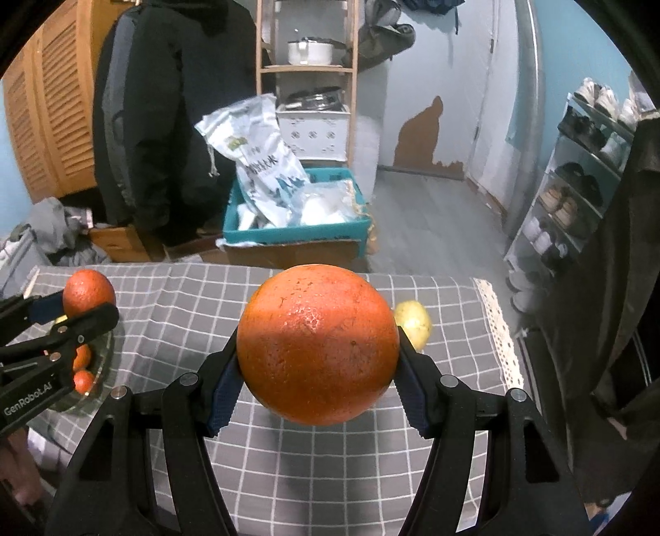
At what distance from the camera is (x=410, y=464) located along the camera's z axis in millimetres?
232

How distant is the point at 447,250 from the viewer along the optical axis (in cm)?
105.4

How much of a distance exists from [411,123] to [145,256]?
1634 mm

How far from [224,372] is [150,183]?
67.5cm

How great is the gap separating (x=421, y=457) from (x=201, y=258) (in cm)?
79.4

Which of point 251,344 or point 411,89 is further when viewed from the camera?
point 411,89

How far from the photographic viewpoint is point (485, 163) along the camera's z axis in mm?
1365

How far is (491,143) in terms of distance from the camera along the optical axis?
1255 millimetres

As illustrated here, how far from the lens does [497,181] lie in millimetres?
1307

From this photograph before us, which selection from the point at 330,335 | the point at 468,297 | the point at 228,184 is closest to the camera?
the point at 330,335

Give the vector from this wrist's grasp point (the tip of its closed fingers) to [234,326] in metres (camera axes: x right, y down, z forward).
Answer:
(-0.133, 0.055, 0.243)

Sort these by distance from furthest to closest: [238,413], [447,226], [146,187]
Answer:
[447,226]
[146,187]
[238,413]

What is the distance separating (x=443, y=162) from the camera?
5.059 ft

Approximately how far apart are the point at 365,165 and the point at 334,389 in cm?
118.6

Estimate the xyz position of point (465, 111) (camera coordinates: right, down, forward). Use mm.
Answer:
(960, -1028, 1239)

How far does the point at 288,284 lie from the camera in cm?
9.1

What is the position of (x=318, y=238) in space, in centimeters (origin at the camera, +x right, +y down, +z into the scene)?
(-0.2, -6.8, 59.2)

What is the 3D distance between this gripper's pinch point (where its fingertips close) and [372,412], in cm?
23.5

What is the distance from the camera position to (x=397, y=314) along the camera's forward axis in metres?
0.339

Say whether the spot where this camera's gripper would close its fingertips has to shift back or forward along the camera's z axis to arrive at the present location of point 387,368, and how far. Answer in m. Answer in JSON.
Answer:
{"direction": "back", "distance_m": 0.044}

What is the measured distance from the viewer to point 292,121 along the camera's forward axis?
26.11 inches

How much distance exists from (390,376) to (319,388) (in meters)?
0.029

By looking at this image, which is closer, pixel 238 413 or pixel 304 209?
pixel 238 413

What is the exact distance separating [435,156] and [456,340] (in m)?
1.574

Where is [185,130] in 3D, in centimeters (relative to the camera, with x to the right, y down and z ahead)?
(-35.0, -35.6, 52.9)

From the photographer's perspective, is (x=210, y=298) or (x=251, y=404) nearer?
(x=251, y=404)

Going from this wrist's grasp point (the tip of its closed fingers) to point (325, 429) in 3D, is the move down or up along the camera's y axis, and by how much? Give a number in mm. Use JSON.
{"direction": "down", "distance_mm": 170}
